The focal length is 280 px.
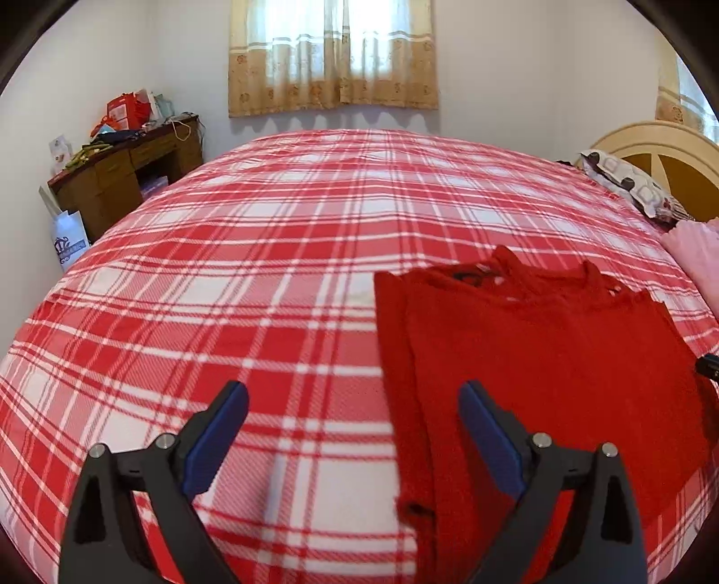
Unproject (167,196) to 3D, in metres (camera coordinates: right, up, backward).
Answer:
(-0.378, 0.224, -0.438)

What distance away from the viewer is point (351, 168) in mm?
501

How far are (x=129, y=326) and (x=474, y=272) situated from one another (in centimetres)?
33.1

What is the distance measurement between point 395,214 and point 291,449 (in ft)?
0.96

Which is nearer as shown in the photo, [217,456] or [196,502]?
[217,456]

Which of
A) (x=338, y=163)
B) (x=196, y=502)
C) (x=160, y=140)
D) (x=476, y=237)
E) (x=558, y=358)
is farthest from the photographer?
(x=160, y=140)

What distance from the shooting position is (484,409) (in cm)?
9.0

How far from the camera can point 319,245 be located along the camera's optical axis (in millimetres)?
288

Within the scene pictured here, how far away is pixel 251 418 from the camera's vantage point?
0.15 metres

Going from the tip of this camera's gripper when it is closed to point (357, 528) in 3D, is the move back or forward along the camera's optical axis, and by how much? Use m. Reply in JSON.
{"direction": "back", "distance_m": 0.027}

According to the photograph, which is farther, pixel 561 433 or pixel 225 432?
pixel 561 433

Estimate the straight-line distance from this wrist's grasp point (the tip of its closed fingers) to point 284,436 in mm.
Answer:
58

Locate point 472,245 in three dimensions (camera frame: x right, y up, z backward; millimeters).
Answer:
(138, 69, -286)

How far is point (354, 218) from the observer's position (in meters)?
0.33

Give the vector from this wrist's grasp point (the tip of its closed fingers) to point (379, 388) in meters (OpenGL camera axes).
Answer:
(0.018, -0.017, -0.037)

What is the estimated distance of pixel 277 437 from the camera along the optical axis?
14.2 centimetres

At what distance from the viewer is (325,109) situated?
1589 millimetres

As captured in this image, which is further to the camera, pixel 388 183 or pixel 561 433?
pixel 388 183

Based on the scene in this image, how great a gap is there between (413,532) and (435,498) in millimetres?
24

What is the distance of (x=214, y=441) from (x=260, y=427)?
0.07 metres

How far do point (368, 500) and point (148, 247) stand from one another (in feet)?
1.25

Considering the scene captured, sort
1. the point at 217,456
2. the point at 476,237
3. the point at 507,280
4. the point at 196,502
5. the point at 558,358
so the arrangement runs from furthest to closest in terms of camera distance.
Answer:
the point at 476,237, the point at 507,280, the point at 558,358, the point at 196,502, the point at 217,456

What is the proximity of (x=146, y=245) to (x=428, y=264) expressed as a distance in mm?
361

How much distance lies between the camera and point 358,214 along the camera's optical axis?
33.8 centimetres

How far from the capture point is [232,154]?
2.449 feet

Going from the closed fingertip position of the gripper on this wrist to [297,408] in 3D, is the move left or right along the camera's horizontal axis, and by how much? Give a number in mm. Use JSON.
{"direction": "left", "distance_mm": 33}

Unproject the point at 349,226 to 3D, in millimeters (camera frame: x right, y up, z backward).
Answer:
(-3, 95, -316)
